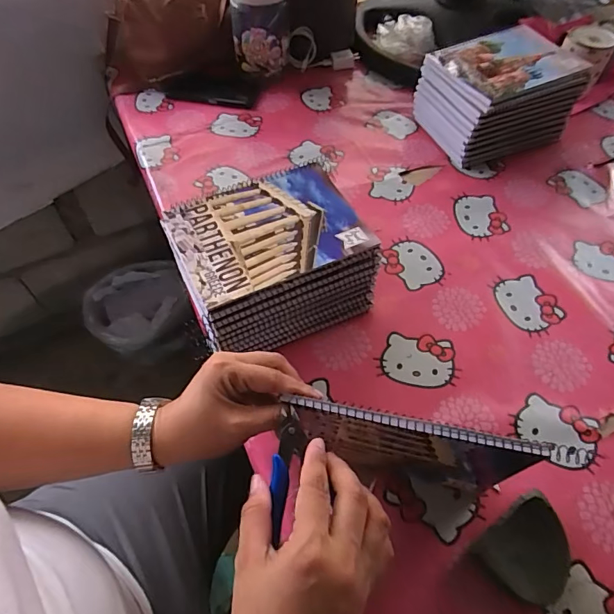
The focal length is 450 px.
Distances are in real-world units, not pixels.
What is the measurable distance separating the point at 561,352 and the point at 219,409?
0.420 metres

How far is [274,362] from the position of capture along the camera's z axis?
0.360 m

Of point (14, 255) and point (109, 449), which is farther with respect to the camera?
point (14, 255)

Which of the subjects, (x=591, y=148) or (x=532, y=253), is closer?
(x=532, y=253)

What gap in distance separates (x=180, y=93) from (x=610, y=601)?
90.3 centimetres

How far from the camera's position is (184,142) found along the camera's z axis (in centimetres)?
73.4

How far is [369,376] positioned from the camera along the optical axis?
1.690 feet

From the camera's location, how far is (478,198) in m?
0.671

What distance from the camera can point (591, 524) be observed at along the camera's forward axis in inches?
17.09

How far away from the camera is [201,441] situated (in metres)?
0.334

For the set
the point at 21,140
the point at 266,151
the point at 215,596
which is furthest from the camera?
the point at 21,140

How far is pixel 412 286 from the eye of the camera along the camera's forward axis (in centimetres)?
58.6

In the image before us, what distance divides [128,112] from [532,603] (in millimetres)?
881

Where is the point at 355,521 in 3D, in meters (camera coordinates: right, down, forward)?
(0.030, 0.135, 0.282)

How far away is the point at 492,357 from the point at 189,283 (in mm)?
355

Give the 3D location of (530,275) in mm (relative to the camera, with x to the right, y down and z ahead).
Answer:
(294, -42, 597)

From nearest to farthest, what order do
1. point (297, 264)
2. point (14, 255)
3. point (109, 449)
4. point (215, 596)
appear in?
point (109, 449) → point (297, 264) → point (215, 596) → point (14, 255)

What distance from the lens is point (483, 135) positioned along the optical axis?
0.675 m

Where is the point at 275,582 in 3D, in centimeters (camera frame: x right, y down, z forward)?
(-1.8, 15.8, 25.7)

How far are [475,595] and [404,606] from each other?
0.211 ft

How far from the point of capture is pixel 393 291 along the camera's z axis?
58.1 centimetres

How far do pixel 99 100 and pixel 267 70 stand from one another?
1.165 feet

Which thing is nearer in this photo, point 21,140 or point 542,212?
point 542,212
